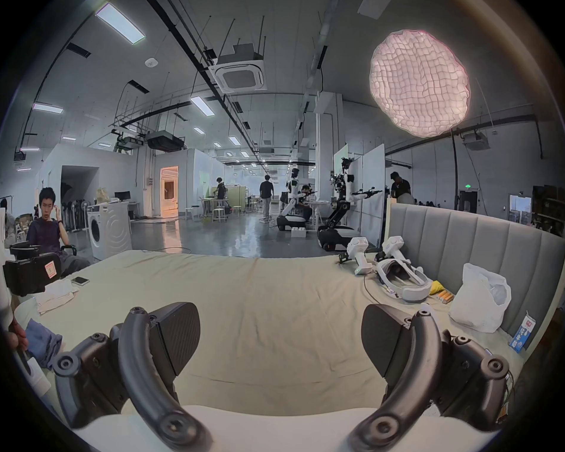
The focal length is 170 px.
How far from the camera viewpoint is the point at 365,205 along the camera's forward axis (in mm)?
3098

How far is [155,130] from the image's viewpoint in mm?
4962

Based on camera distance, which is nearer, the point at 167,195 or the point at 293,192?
the point at 293,192

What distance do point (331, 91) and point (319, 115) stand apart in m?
1.101

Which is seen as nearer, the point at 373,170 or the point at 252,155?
the point at 373,170

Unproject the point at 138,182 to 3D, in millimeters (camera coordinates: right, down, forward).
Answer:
(-6097, -1859, 5291)

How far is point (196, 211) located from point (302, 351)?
6.750 meters

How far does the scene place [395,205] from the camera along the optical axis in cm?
93.2

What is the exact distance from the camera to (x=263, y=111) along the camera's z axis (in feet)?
19.722

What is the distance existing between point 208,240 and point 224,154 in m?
5.404

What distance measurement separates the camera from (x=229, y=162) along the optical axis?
23.195 ft

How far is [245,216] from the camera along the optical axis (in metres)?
6.356

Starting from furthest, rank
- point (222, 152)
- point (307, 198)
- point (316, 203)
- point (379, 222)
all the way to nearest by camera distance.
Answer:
1. point (222, 152)
2. point (307, 198)
3. point (316, 203)
4. point (379, 222)

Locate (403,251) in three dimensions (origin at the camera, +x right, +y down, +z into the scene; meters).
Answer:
(0.715, 0.148, 0.820)

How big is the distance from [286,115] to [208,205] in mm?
5088

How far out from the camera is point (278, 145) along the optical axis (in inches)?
288.45

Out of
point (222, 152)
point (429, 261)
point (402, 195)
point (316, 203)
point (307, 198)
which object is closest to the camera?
point (429, 261)

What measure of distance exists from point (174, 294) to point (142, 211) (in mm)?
7391

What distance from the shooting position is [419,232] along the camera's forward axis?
70.6 centimetres

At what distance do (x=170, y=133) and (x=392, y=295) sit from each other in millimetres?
8110

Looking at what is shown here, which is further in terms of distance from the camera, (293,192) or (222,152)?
(222,152)

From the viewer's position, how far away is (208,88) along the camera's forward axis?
342.0 cm

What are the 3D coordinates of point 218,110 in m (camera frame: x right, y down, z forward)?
(-2.406, -4.334, 5.067)
